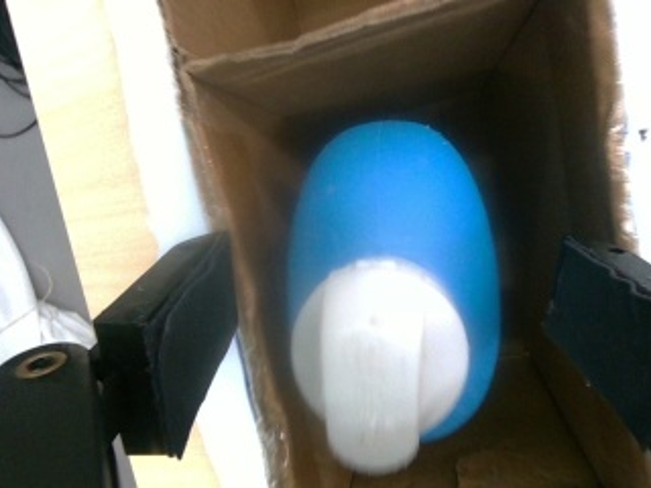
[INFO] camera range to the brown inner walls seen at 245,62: 11.0 centimetres.
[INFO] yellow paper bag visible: False.
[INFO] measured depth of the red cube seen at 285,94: Not visible.
